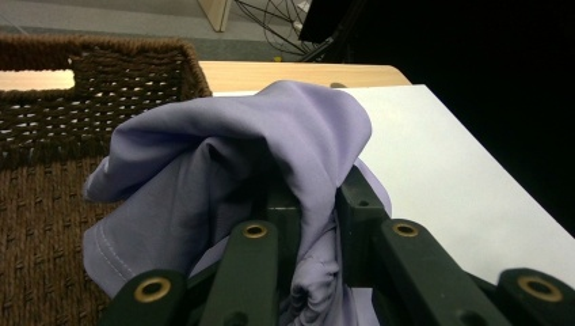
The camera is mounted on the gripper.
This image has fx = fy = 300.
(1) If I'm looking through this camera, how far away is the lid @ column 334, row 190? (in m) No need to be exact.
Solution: I can't spot any lid.
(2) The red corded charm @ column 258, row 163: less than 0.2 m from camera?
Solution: I don't see the red corded charm anywhere in the frame.
